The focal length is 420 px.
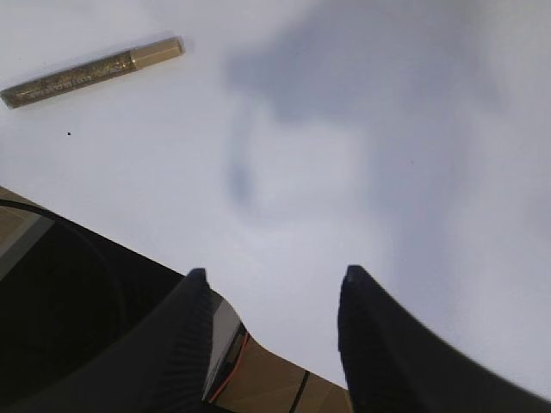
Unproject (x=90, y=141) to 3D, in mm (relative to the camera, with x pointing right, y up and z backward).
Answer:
(-134, 35, -306)

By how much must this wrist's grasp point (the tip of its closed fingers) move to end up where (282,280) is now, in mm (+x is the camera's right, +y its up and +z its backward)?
(6, -42, -194)

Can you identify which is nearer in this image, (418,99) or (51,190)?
(418,99)

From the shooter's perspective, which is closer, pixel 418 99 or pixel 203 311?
pixel 203 311

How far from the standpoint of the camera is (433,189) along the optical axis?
29.7cm

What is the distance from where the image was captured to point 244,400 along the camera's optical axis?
49.54 inches

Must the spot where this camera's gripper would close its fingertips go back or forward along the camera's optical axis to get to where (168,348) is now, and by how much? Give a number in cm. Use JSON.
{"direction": "back", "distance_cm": 4.3}

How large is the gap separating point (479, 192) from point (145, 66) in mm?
245

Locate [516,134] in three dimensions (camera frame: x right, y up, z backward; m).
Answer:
(0.162, 0.037, -0.287)

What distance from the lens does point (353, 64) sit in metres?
0.29

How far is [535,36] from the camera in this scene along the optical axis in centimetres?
27.5

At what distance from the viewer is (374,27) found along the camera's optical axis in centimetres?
28.1

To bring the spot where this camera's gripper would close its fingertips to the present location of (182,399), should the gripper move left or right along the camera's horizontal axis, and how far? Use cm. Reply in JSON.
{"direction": "left", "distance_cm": 1.8}

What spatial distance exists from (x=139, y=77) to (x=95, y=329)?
30.0cm

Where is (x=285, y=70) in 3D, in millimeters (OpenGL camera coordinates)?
(6, 82, -289)

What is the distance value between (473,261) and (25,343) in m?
0.47

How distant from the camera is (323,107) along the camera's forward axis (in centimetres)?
29.2

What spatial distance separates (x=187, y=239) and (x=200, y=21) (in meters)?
0.15

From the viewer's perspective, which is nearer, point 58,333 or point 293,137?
point 293,137

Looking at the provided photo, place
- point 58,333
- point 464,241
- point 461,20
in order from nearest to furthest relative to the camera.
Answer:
point 461,20
point 464,241
point 58,333

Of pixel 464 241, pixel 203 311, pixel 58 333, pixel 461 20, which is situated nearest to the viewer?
pixel 203 311

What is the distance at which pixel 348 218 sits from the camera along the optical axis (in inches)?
11.97

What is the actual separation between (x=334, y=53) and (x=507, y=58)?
112mm

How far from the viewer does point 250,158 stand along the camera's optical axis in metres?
0.30

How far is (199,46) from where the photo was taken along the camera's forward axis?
0.951ft

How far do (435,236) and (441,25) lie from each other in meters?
0.14

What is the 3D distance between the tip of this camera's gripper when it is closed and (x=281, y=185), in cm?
18.4
